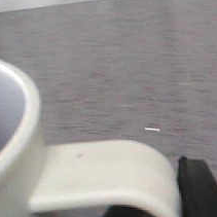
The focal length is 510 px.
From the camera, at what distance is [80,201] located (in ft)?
0.278

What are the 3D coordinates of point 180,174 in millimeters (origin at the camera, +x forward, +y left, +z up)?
(103, -15, -13)

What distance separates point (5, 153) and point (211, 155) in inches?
7.67

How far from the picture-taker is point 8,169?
0.078 meters

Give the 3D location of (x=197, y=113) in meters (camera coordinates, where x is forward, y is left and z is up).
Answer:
(0.297, -0.052, -0.003)

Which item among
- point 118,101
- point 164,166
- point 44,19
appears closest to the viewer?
point 164,166

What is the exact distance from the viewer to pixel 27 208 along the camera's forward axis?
0.084 m

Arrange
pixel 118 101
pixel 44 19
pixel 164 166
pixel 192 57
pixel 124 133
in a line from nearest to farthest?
pixel 164 166 → pixel 124 133 → pixel 118 101 → pixel 192 57 → pixel 44 19

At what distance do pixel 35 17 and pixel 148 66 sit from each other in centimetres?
16.6

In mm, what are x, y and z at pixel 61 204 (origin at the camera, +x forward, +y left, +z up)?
(85, 8, -15)

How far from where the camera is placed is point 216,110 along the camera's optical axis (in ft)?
0.972

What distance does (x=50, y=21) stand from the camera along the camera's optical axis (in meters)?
0.472

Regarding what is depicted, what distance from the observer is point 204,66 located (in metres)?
0.345

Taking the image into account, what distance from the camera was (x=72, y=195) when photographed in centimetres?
8.5

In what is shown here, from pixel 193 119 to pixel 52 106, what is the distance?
9.6 cm

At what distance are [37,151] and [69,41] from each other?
342 millimetres

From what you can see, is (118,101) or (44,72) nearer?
(118,101)

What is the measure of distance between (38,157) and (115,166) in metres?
0.013

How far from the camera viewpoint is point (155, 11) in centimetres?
44.8

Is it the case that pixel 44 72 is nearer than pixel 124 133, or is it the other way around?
pixel 124 133

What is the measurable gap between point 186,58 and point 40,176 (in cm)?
28.4

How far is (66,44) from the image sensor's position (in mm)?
419

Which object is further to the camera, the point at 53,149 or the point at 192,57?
the point at 192,57
